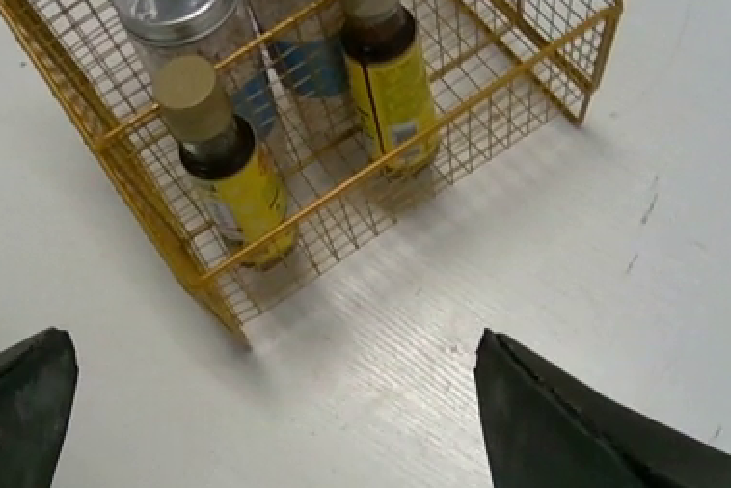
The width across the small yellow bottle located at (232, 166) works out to 3.4 cm.
